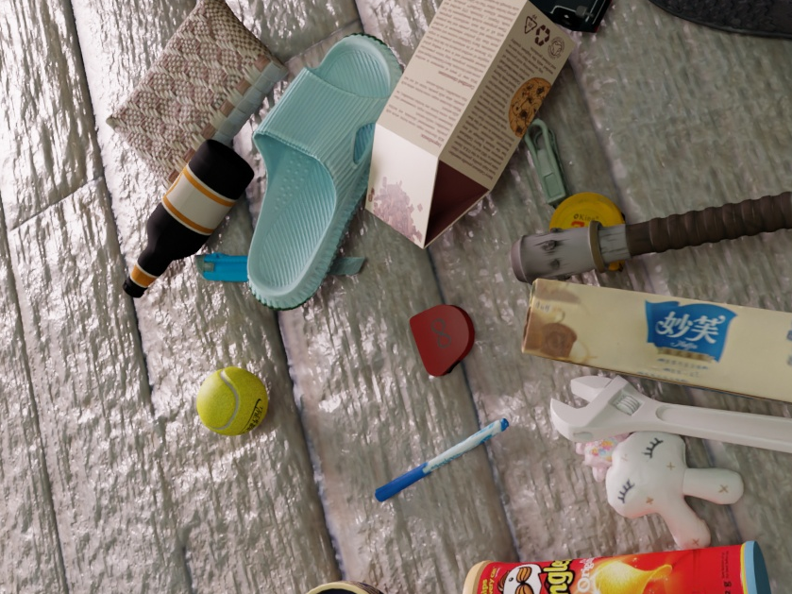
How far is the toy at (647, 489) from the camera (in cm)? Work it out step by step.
Opposite edges: (575, 445), (710, 532)
Real span ~ 12.2 cm
Apparent span = sqrt((710 - 575)**2 + (532 - 445)**2) = 161 px
Focal length ~ 870 px
Depth = focal length * real span / apparent span = 870 * 12.2 / 161 = 65.9 cm
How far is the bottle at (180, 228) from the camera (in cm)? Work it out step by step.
Opposite edges: (235, 151), (129, 295)
Real span ~ 18.2 cm
Apparent span = sqrt((235 - 129)**2 + (295 - 151)**2) = 179 px
Depth = focal length * real span / apparent span = 870 * 18.2 / 179 = 88.5 cm
